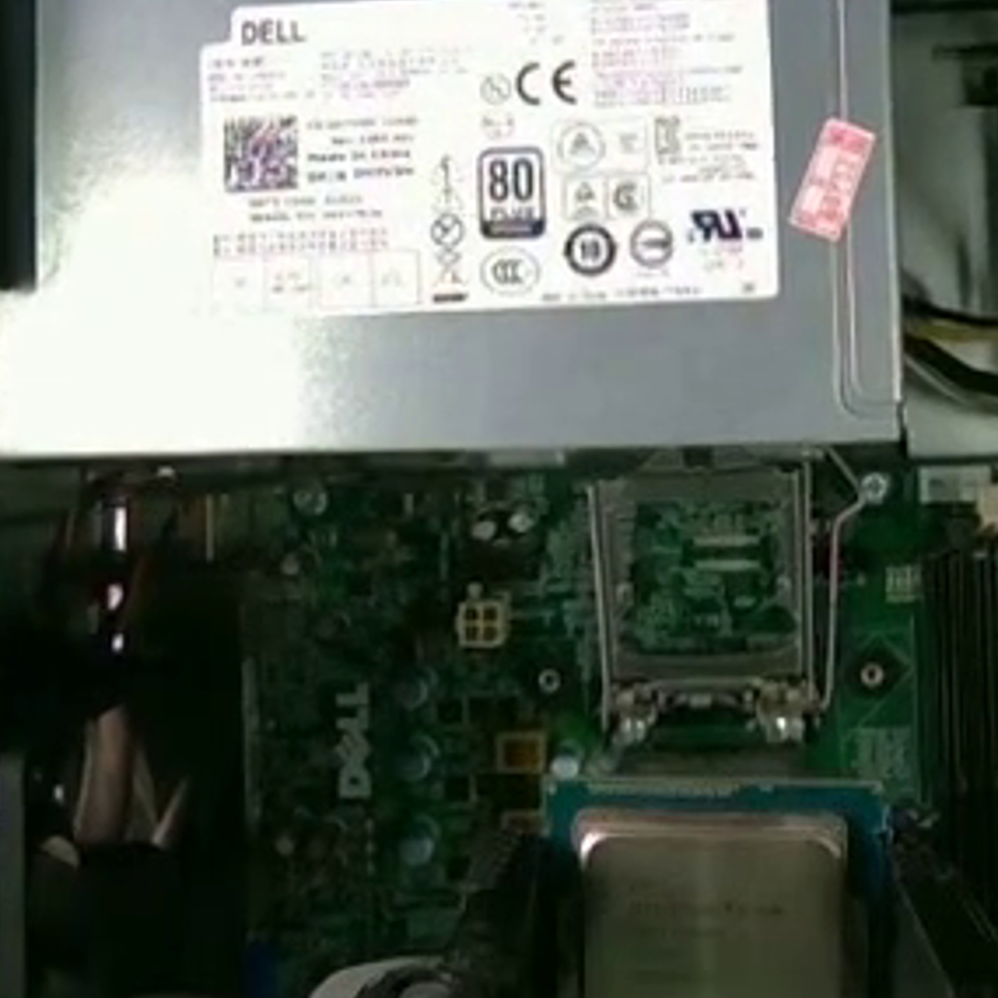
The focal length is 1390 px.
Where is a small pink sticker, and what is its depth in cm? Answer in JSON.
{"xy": [835, 173], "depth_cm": 18.5}
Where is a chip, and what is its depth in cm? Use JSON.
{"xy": [712, 961], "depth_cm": 14.9}
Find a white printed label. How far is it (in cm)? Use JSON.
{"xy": [499, 155], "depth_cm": 18.7}
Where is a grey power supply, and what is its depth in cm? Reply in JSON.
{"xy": [393, 155], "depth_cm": 18.7}
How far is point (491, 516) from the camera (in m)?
0.33
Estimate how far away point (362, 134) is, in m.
0.19
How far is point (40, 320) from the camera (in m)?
0.19
